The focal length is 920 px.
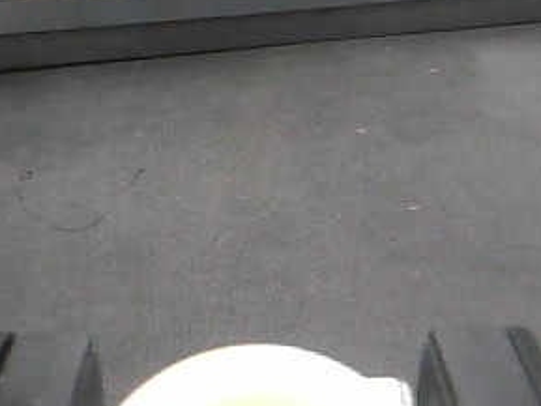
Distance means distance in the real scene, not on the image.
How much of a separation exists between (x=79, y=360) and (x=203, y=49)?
0.84 metres

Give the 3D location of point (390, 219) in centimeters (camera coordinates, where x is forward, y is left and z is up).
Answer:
(70.5, -9.1, -1.2)

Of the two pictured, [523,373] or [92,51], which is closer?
[523,373]

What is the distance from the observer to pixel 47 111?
0.86 m

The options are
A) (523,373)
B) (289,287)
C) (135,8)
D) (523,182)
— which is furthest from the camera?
(135,8)

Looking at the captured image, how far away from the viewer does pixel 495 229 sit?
692 mm

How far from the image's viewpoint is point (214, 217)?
0.72 metres

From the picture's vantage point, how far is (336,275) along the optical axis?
65.8 cm

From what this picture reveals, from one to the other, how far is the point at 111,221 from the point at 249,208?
10.9 centimetres

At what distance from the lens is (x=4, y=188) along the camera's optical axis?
2.521ft

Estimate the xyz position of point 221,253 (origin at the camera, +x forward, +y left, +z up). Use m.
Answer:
(0.685, 0.036, -0.037)

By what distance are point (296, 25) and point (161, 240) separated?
0.32 meters

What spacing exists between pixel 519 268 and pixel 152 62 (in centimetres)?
43.8

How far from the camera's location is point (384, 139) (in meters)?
0.79

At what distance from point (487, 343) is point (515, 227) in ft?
1.99

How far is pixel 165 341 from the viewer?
617 mm

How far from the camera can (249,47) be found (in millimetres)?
932

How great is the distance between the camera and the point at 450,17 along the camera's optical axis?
934 mm

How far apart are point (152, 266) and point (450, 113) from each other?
310 millimetres

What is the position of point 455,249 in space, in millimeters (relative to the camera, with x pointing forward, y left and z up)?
(674, -134, -33)

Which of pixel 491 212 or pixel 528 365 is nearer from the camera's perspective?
pixel 528 365

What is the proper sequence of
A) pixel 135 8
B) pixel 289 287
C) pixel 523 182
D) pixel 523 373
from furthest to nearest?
1. pixel 135 8
2. pixel 523 182
3. pixel 289 287
4. pixel 523 373

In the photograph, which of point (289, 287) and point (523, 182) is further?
point (523, 182)
